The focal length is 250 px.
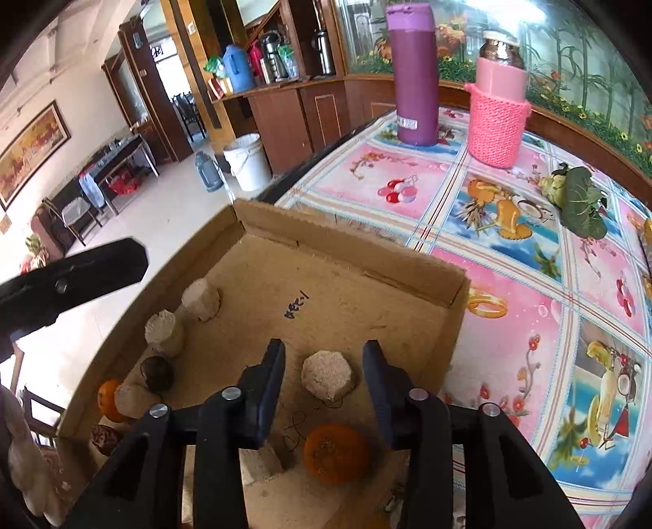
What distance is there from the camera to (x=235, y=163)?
1578 millimetres

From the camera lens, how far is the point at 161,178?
8.523ft

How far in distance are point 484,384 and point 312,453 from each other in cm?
10.7

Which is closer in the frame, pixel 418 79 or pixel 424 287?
pixel 424 287

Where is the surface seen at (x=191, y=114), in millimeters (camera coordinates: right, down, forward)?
(-2119, -2689, 2981)

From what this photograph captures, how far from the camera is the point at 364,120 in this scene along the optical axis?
1.130 metres

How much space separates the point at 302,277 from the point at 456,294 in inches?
4.33

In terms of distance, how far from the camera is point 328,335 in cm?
15.7

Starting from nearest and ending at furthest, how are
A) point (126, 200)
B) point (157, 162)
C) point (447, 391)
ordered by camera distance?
point (447, 391) → point (126, 200) → point (157, 162)

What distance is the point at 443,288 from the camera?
0.140 meters

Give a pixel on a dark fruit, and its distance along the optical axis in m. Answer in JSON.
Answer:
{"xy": [157, 372], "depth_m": 0.140}

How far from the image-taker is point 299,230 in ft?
0.622

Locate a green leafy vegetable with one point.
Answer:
(579, 200)

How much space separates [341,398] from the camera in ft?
0.429

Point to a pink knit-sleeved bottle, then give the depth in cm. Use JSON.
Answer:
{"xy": [497, 106], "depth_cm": 18.1}

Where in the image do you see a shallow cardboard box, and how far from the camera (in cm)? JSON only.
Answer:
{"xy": [359, 261], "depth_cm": 17.3}

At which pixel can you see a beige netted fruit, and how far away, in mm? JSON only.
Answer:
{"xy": [326, 379], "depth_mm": 123}

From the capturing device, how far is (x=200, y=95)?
1.444 m

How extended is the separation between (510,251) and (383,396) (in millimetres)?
182

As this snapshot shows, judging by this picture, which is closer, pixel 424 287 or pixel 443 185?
pixel 424 287

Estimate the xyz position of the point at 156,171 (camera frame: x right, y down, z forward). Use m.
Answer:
(-2.326, -1.532, 2.709)

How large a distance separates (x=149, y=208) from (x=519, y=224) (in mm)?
2875

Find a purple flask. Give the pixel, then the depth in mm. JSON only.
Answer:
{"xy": [416, 77], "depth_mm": 224}
